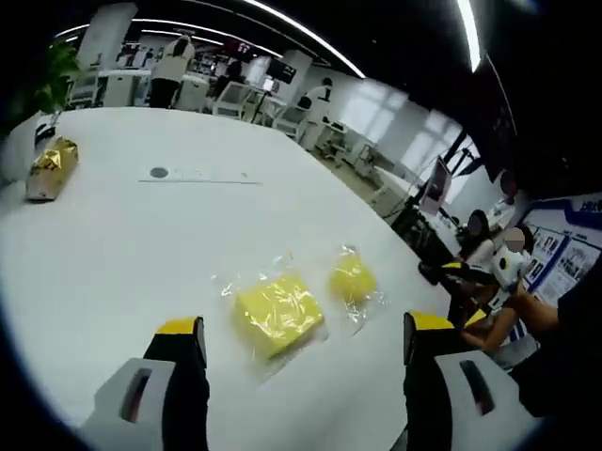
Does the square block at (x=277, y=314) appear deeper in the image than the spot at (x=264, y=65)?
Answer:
No
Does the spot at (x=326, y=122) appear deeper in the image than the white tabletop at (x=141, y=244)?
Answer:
Yes
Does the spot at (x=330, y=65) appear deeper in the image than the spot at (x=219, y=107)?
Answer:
Yes
